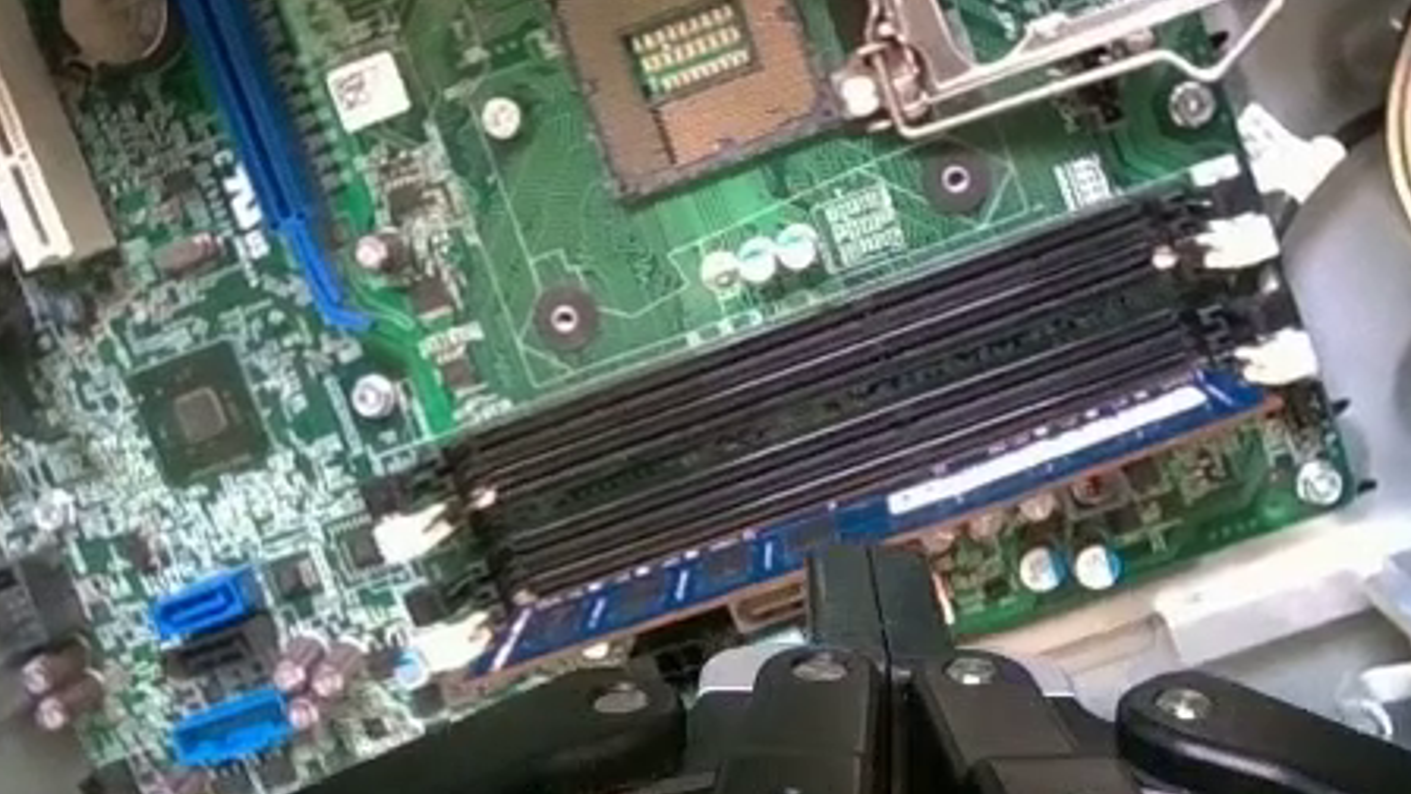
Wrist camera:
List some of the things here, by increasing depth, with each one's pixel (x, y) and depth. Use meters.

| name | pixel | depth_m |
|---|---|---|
| blue RAM stick | [1122, 430] | 0.202 |
| blue RAM stick | [218, 600] | 0.228 |
| blue RAM stick | [256, 723] | 0.234 |

